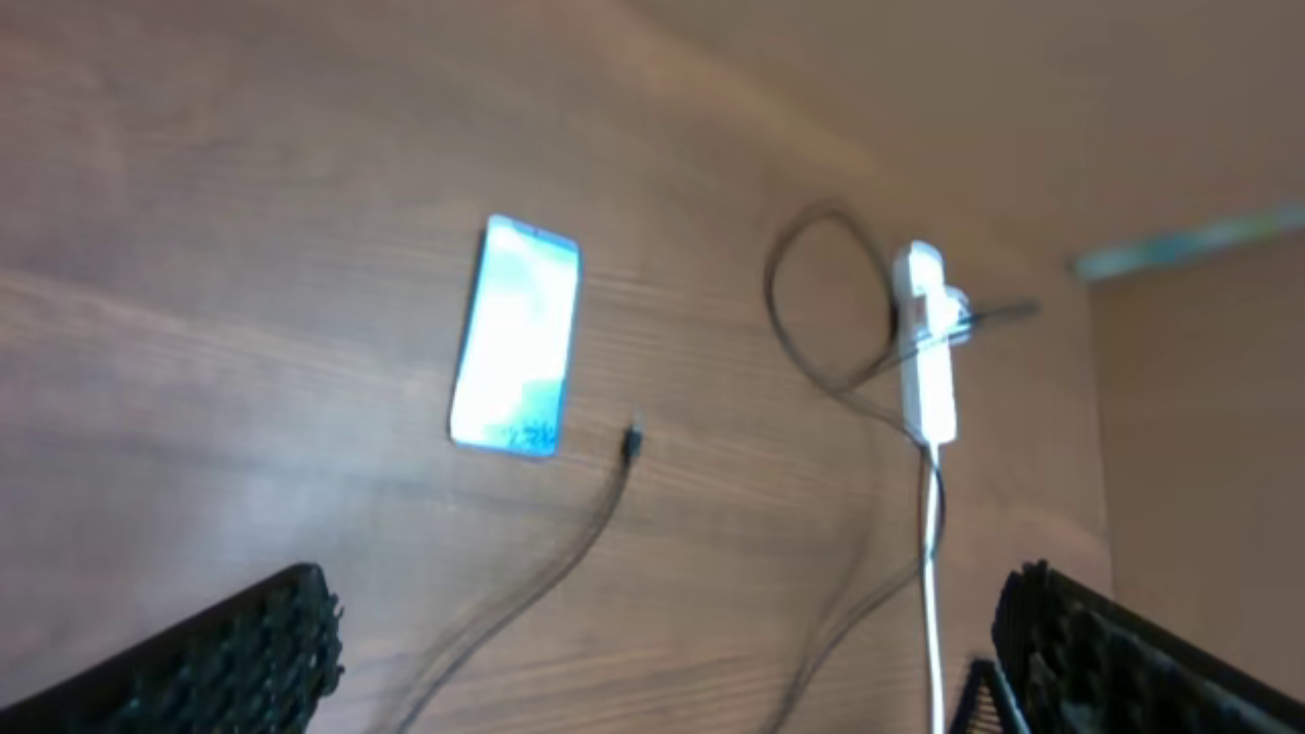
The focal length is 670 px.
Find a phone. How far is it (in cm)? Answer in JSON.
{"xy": [510, 390], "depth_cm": 45.0}
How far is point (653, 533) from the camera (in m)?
0.503
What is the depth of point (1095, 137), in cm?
70.8
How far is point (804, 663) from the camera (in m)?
0.565
